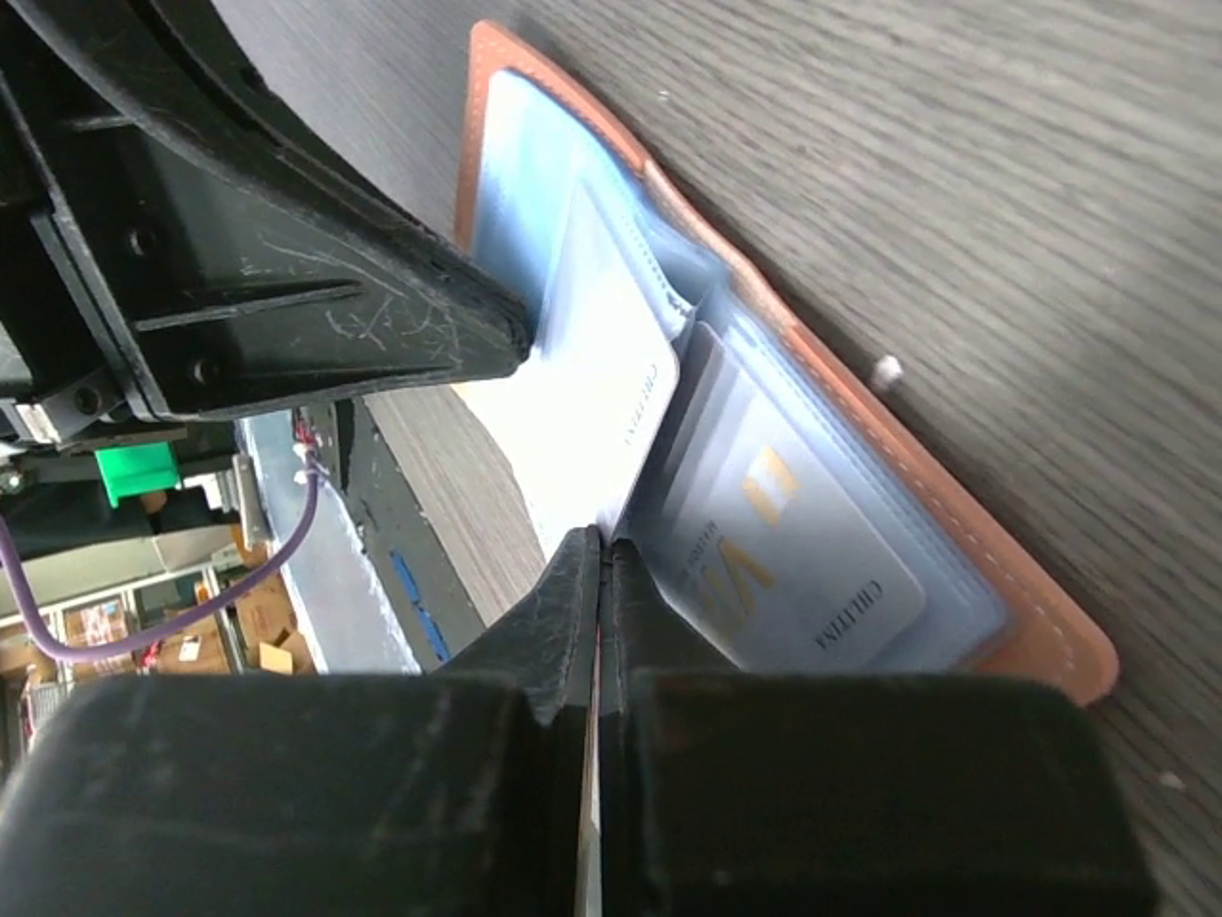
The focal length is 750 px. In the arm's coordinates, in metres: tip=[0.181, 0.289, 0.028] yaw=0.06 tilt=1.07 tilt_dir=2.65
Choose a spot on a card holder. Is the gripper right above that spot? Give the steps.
Card holder: at (1045, 639)
Spot straight below the gripper: (660, 529)
Gap right in the image ≈ 0.078 m
Gap up in the image ≈ 0.021 m, ignoring height (the point only appears below the landing spot because of the viewpoint)
Image right, in the arm's axes = (cos(yaw), sin(yaw)) = (cos(0.06), sin(0.06)) = (0.998, 0.060)
Image up, in the arm's axes = (-sin(yaw), cos(yaw)) = (-0.060, 0.998)
Move = gap right * image right + gap up * image up = 0.078 * (0.998, 0.060) + 0.021 * (-0.060, 0.998) = (0.077, 0.026) m
Goal = tip + move = (0.181, 0.289) + (0.077, 0.026) = (0.258, 0.315) m
Distance to move = sqrt(0.077^2 + 0.026^2) = 0.081 m
Lined up (within 0.02 m)? 0.081 >= 0.02, so no
